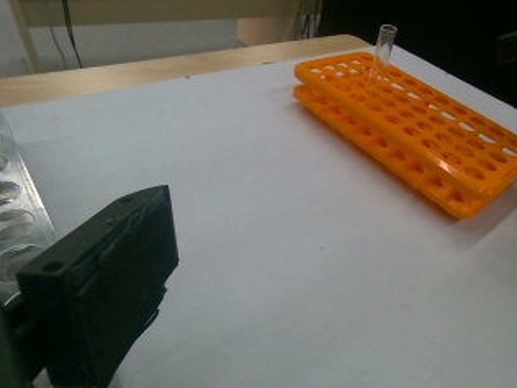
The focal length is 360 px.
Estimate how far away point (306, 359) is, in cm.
20.5
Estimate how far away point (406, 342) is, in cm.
22.3
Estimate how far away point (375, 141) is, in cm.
35.3
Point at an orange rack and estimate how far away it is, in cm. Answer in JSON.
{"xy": [458, 156], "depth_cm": 30.8}
